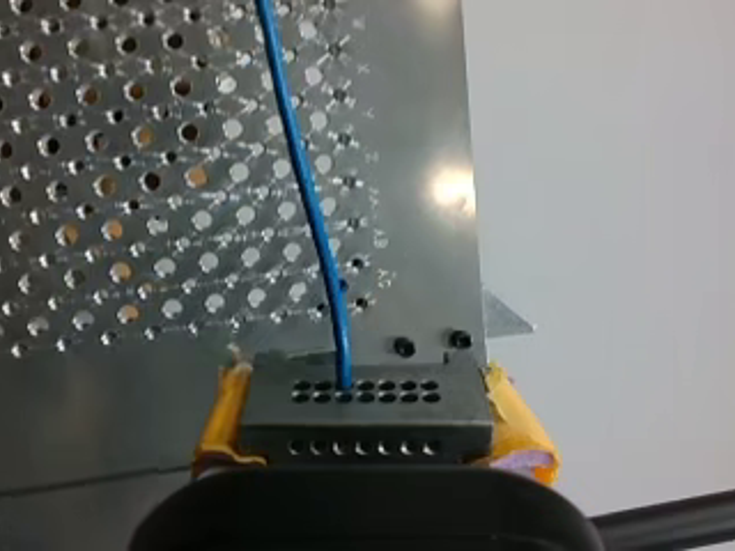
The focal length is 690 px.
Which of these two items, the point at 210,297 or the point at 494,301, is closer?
the point at 210,297

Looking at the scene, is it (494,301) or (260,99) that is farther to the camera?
(494,301)

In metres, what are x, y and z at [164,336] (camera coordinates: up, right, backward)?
(-0.029, -0.096, -0.325)

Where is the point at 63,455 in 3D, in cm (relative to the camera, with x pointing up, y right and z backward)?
(-8.6, -14.5, -32.7)

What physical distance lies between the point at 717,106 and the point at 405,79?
0.190 m

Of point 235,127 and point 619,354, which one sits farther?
point 619,354

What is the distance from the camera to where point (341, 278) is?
335 mm

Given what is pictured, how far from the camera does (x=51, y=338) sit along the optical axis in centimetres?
31.7

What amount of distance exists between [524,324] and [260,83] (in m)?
0.183

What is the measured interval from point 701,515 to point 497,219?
0.230 meters

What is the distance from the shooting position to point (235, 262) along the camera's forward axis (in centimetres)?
32.6

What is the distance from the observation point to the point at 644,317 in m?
0.405

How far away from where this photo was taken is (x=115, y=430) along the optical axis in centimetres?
32.9

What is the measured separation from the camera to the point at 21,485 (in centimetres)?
32.6

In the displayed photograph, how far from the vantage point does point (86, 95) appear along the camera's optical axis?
0.998 ft

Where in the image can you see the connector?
(366, 407)

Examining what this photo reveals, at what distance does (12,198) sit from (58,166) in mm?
26

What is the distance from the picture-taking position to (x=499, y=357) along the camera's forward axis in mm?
392
